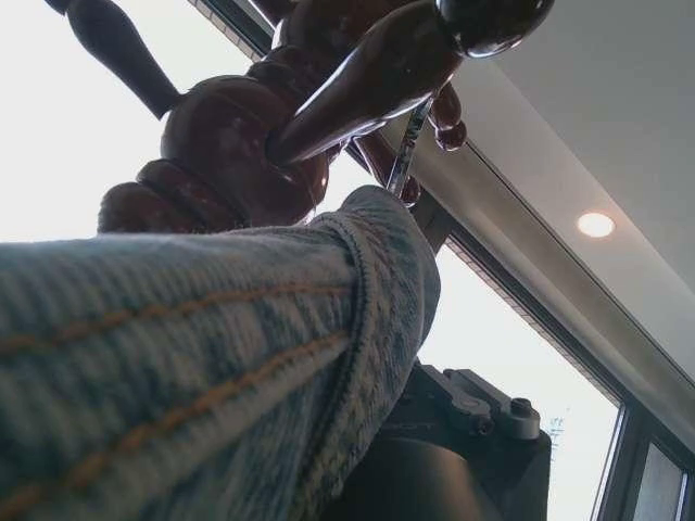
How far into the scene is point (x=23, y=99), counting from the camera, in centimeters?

100.8 centimeters.

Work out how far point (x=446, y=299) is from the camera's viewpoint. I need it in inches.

62.3 inches.

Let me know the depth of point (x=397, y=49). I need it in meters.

0.140 meters.

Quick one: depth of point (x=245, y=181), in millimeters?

194 millimeters.

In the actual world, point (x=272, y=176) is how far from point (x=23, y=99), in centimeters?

115.2 centimeters.

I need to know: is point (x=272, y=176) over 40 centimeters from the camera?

No.

